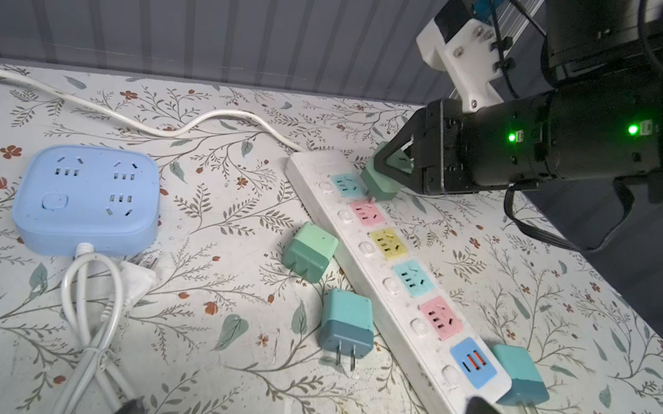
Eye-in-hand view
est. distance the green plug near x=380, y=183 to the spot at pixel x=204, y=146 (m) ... 0.21
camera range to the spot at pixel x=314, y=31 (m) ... 0.54
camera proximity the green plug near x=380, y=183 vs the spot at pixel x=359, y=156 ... green plug near x=380, y=183
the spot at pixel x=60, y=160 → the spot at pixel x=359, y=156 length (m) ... 0.36
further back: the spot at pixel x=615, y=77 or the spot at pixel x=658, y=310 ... spot at pixel x=658, y=310
